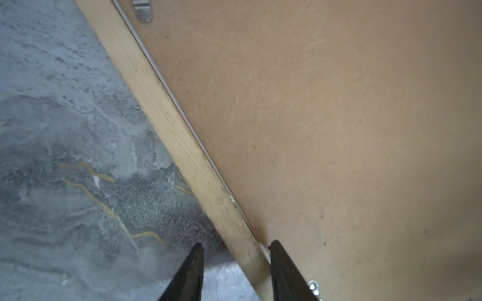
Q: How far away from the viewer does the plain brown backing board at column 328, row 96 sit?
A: 110 mm.
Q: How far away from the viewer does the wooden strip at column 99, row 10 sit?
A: 79 mm.
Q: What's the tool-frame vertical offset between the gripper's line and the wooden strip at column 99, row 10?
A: Up: 109 mm.
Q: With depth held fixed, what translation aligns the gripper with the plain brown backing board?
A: Right: 62 mm, up: 70 mm.
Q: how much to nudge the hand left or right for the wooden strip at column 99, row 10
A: Left: 62 mm.
